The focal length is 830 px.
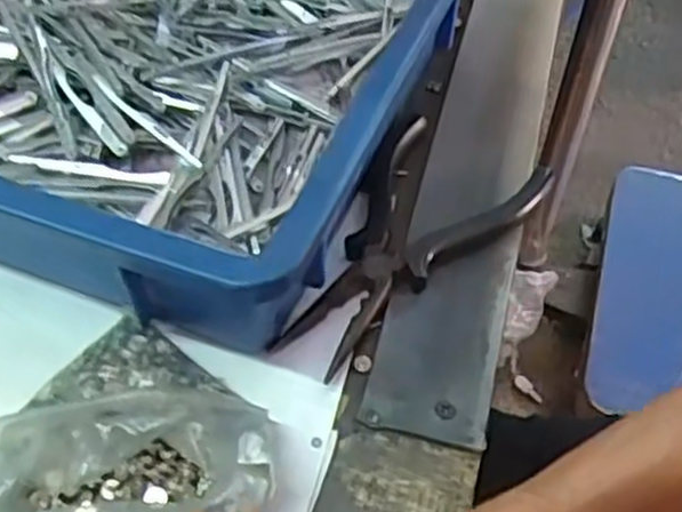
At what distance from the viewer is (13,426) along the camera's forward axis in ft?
1.014

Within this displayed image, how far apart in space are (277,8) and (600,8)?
1.421 feet

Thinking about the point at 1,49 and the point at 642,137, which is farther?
the point at 642,137

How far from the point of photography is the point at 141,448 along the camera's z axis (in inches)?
12.45

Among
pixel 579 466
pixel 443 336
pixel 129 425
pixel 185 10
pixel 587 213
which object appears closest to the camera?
pixel 579 466

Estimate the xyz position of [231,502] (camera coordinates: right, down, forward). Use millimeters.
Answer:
(-39, 87, 292)

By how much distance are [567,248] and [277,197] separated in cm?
95.1

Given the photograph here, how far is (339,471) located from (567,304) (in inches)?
33.49

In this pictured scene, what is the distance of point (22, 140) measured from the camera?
0.414 metres

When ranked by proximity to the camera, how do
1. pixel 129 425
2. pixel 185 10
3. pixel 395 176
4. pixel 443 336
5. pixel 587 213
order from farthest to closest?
pixel 587 213, pixel 185 10, pixel 395 176, pixel 443 336, pixel 129 425

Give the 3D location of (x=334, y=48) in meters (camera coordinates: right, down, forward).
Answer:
(-0.004, -0.116, 0.465)

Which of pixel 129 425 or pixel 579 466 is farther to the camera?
pixel 129 425

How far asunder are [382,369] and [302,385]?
1.33 inches

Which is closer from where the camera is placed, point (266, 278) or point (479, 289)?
point (266, 278)

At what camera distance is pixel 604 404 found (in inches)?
37.66

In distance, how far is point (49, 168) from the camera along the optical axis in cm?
40.3

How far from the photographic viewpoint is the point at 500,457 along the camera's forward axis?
1.399 feet

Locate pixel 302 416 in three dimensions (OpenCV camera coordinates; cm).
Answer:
(-1.6, 6.5, 33.8)

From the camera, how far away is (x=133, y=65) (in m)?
0.434

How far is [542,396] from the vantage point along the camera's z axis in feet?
3.618

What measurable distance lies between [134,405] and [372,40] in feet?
0.832

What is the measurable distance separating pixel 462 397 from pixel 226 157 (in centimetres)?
16.2

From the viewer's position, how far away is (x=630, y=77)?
1508 mm
